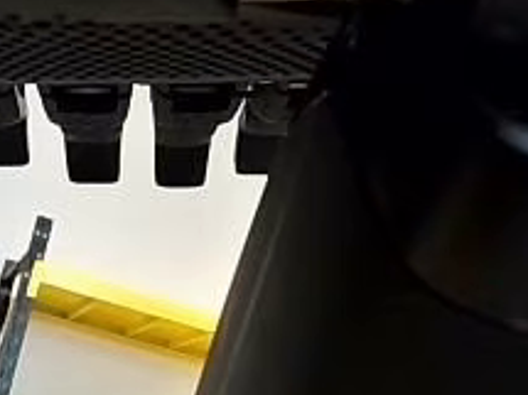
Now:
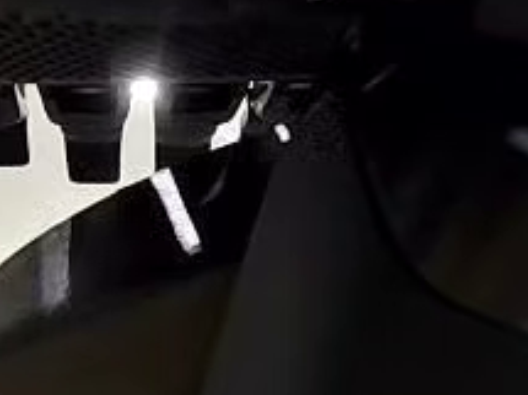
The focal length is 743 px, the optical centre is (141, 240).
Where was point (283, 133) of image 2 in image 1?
on the gripper
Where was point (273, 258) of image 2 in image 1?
on the gripper
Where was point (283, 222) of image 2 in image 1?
on the gripper
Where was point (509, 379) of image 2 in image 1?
on the gripper
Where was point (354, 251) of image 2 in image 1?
on the gripper
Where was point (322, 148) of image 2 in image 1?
on the gripper
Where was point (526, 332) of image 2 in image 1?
on the gripper
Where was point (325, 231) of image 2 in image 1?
on the gripper
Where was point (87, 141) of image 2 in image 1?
on the gripper
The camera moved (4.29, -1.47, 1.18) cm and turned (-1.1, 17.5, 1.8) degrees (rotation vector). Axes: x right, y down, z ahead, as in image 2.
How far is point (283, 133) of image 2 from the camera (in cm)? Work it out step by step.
Same point in image 1: it moves with the camera, so can't triangulate
Depth ≈ 8.2 cm
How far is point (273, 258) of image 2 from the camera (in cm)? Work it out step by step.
Same point in image 1: it moves with the camera, so can't triangulate
Depth ≈ 8.2 cm
